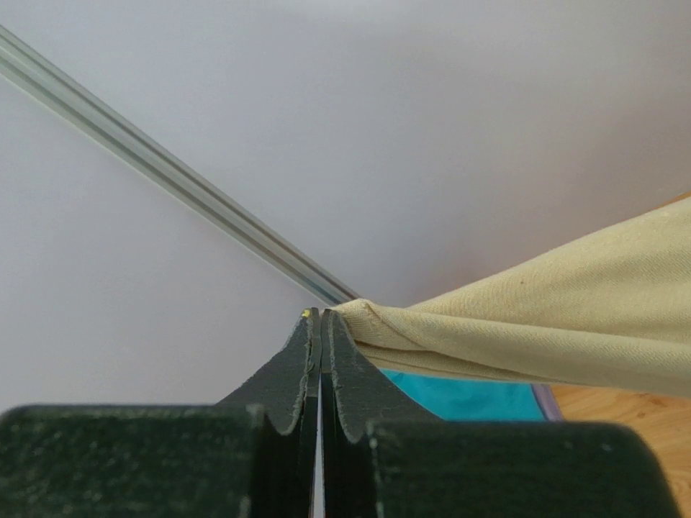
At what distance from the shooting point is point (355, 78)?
19.89 inches

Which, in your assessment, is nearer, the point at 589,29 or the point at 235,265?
the point at 589,29

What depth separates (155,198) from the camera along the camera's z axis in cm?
56.8

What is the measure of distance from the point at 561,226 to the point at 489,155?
0.165m

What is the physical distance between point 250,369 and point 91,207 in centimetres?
26.5

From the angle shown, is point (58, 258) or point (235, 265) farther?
point (235, 265)

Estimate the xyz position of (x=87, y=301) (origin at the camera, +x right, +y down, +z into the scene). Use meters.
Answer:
(-0.261, 0.043, 0.457)

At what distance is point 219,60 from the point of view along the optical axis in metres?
0.493

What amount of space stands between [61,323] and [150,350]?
9.3cm

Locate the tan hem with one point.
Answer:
[615,313]

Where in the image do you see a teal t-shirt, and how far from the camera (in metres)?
[463, 397], 0.566 metres

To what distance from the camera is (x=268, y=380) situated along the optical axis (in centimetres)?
8.8

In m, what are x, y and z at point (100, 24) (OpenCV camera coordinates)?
(-0.253, -0.242, 0.468)

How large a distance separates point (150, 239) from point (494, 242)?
0.462 metres

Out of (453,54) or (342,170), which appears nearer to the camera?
(453,54)

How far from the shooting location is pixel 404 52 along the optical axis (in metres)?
0.484

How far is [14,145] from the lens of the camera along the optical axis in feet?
1.506

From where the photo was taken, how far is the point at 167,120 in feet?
1.790

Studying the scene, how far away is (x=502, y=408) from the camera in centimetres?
54.7
